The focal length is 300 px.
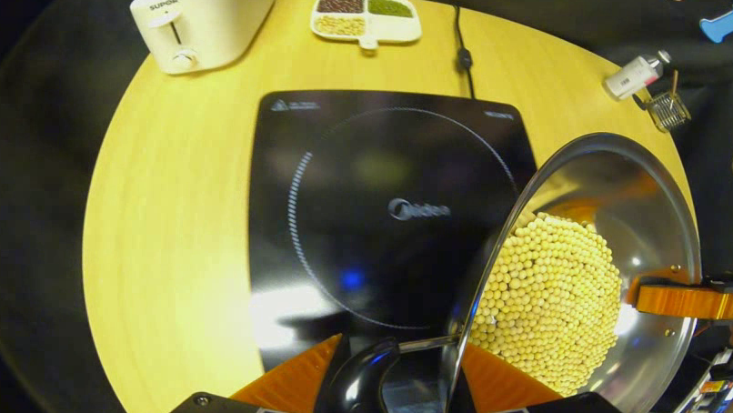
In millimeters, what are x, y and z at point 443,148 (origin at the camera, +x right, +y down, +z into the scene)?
(67, -58, 246)

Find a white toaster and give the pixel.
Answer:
[203, 8]

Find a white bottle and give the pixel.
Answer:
(635, 75)

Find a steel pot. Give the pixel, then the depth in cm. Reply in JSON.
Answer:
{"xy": [630, 195], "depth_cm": 15.1}

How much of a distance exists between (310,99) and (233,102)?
11.2 centimetres

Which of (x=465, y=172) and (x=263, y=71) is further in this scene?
(x=263, y=71)

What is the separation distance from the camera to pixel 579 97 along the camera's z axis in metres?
0.38

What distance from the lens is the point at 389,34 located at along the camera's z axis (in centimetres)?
33.3

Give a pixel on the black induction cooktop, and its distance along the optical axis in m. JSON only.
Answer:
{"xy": [376, 204], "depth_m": 0.224}

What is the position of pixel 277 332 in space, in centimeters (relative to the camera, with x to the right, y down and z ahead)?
(-6.8, 10.5, 19.1)

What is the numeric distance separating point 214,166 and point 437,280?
24.1 cm

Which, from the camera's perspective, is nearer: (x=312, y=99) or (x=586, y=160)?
(x=586, y=160)

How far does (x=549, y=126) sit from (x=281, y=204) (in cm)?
36.8

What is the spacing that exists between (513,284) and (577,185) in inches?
3.42

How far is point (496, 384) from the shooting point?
81mm

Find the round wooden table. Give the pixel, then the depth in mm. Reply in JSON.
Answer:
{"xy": [175, 231], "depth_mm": 238}

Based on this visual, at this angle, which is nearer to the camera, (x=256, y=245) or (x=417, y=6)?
(x=256, y=245)

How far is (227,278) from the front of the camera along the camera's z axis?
231 mm

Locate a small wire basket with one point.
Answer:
(667, 110)

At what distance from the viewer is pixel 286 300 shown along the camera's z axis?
19.8 cm

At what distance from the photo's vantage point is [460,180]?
0.783ft

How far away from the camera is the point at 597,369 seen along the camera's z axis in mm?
151

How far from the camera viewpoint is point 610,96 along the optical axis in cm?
39.4
